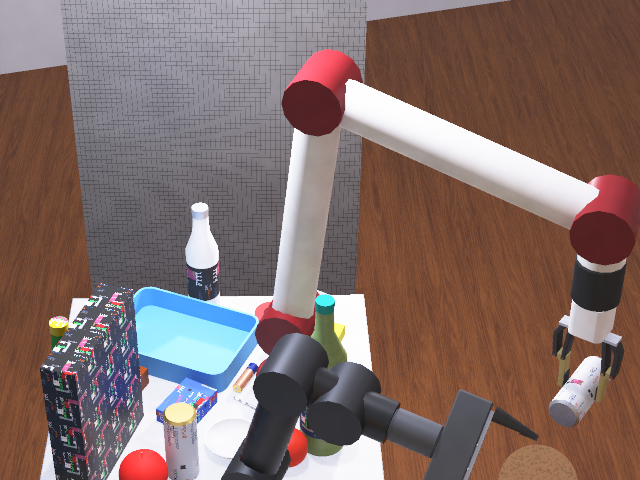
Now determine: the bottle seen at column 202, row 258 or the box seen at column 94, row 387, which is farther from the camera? the bottle
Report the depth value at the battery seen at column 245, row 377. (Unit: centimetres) 229 cm
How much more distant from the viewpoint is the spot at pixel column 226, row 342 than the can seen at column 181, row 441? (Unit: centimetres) 34 cm
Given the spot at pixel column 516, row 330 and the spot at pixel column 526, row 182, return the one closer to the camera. the spot at pixel column 526, row 182
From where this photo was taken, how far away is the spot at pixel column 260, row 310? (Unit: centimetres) 244 cm
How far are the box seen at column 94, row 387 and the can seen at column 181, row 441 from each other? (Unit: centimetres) 17 cm
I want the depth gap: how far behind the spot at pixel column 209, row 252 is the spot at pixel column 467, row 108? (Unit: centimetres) 253 cm
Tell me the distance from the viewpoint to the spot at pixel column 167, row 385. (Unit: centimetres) 230 cm
